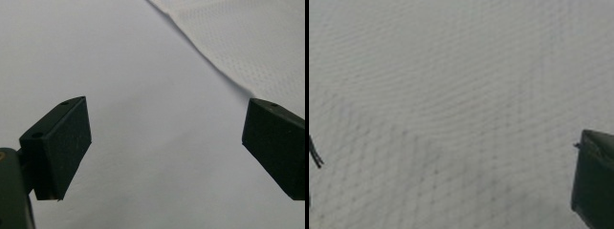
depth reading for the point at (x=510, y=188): 0.180 m
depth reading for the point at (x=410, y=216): 0.169 m
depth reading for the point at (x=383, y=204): 0.172 m
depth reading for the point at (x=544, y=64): 0.234 m
